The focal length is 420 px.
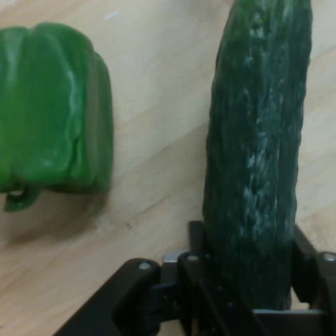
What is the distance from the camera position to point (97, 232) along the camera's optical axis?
20.5 cm

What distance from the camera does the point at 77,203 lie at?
206mm

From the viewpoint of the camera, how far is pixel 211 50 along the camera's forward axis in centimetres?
20.8

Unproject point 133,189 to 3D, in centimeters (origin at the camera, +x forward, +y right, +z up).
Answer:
(20.5, -1.7, -1.0)

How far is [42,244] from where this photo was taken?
0.21 m

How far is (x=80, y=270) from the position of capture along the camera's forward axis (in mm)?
204

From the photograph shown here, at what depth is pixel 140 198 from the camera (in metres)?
0.20

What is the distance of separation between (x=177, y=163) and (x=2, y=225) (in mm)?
90

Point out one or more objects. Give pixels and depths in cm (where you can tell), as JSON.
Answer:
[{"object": "pepper", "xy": [29, 119]}, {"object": "cucumber", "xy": [256, 160]}, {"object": "board", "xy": [158, 63], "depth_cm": 20.9}]

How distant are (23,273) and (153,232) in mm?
65

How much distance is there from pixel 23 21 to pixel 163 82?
76 mm

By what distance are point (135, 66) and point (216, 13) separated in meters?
0.05

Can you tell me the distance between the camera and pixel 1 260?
8.13 inches

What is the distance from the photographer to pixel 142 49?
0.21 meters

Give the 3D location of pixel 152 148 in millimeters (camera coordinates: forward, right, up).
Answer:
(206, -8, 9)
